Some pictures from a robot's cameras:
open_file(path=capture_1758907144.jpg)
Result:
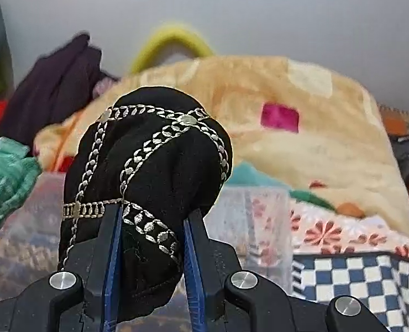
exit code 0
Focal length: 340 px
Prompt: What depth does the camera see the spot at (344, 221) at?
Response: 35.6 centimeters.

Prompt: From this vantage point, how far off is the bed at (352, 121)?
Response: 71.6 centimeters.

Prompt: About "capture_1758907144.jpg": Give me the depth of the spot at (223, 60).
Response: 81.7 centimeters.

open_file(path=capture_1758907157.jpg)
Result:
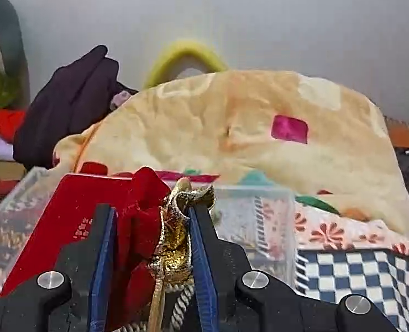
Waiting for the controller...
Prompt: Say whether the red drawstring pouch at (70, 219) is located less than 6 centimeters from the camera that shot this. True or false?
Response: False.

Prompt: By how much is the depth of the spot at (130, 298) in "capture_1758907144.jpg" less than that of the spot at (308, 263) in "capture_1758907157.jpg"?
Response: 19.8 centimeters.

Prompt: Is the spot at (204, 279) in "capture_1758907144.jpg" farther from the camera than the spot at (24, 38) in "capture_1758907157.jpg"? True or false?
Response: False.

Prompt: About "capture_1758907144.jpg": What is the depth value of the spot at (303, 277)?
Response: 27.2 centimeters.

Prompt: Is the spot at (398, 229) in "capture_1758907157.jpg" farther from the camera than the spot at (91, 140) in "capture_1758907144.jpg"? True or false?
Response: True.

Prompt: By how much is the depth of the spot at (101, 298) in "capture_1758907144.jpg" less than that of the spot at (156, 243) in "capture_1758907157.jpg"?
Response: 4.5 centimeters.

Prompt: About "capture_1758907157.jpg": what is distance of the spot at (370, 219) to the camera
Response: 50.8 centimeters.

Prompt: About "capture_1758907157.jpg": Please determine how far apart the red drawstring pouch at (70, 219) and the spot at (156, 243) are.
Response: 4.5 centimeters.

